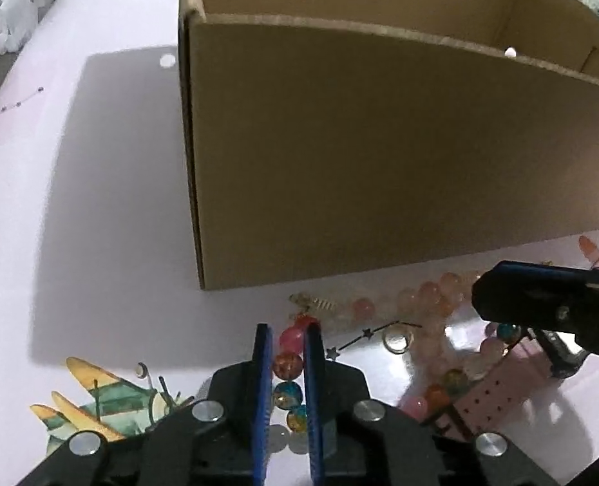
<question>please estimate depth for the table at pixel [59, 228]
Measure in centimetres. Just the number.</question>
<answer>16.2</answer>
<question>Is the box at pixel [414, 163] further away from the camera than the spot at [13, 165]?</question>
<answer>no</answer>
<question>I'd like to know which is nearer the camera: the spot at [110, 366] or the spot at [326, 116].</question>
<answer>spot at [326, 116]</answer>
